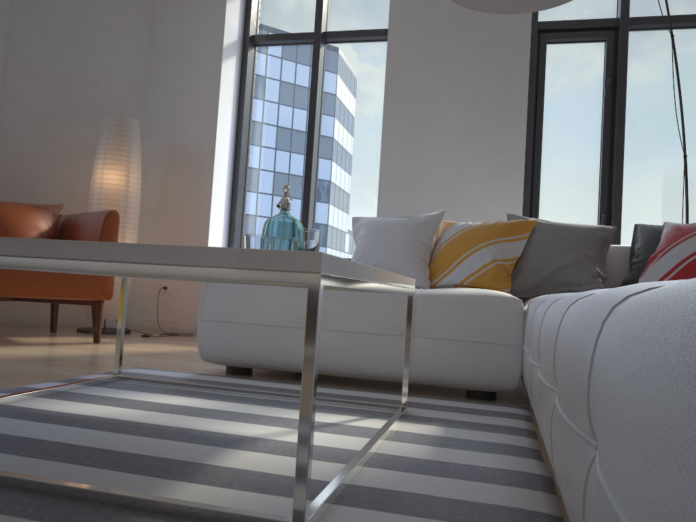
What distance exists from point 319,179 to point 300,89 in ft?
2.56

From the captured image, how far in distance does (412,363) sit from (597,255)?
1186 millimetres

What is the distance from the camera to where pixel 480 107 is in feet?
13.7

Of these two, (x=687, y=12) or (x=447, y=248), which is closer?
(x=447, y=248)

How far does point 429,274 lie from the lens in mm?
3015

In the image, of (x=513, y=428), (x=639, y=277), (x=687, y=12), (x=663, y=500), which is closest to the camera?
(x=663, y=500)

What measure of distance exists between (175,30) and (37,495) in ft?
14.7

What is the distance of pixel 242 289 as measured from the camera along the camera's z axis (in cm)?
255

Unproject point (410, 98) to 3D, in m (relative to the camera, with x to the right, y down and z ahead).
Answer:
(0.45, -1.16, 4.30)

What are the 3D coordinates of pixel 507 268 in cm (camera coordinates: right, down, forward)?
(76, 4, 287)

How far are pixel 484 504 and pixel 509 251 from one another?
1954 millimetres

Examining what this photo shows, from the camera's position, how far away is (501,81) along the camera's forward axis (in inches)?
164

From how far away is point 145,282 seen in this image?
4717 millimetres

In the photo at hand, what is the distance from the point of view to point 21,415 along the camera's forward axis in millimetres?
1570

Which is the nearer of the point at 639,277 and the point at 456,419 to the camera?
the point at 456,419

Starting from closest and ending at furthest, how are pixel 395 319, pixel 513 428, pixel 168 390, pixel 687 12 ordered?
1. pixel 513 428
2. pixel 168 390
3. pixel 395 319
4. pixel 687 12

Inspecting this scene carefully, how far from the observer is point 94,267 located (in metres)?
1.03

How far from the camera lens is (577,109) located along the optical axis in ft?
14.7

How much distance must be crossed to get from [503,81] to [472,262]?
1849mm

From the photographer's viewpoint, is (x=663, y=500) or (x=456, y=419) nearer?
(x=663, y=500)

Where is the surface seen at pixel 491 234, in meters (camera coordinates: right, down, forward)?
(0.70, -0.13, 2.95)

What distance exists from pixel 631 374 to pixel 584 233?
267cm

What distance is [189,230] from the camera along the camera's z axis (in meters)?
4.66
